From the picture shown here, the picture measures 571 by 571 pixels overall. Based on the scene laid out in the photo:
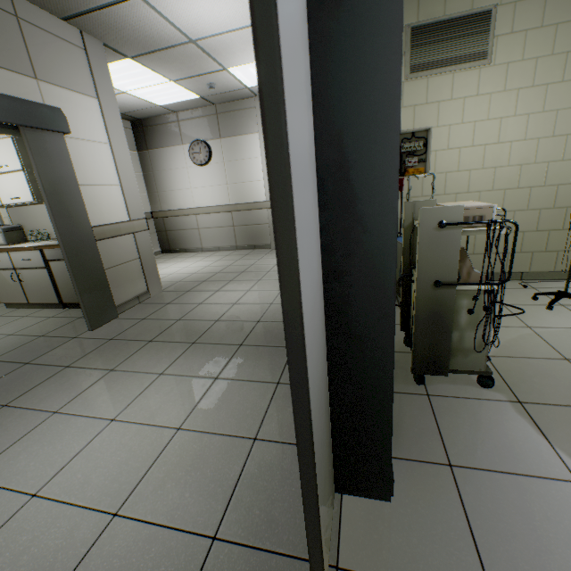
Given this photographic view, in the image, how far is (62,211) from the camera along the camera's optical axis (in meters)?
2.99

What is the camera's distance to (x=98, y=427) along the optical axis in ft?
6.02

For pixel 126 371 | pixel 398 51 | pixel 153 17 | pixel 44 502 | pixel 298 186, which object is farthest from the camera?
pixel 153 17

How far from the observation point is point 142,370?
2.42 m

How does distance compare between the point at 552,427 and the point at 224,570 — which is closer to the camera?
the point at 224,570

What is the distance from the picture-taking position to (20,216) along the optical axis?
4492 millimetres

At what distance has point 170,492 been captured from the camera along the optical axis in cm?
138

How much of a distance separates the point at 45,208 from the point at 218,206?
11.4ft

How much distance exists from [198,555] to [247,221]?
6.55 meters

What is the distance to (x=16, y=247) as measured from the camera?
3867mm

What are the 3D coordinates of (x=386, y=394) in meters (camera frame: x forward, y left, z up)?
(1.07, -0.38, -0.41)

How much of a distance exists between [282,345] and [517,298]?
2.59 meters

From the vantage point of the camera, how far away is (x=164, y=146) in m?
6.96

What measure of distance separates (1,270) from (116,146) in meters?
2.56

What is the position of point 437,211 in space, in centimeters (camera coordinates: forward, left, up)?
(152, -81, 39)

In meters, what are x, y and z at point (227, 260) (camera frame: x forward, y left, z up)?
(6.25, 1.26, 0.54)

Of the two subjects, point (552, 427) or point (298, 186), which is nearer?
point (298, 186)

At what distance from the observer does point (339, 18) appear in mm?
744

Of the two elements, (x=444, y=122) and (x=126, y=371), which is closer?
(x=126, y=371)

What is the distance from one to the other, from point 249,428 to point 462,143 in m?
3.66

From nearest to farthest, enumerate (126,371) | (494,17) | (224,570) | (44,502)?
1. (224,570)
2. (44,502)
3. (126,371)
4. (494,17)

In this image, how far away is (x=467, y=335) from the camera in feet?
5.69

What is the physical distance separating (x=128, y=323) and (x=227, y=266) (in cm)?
259
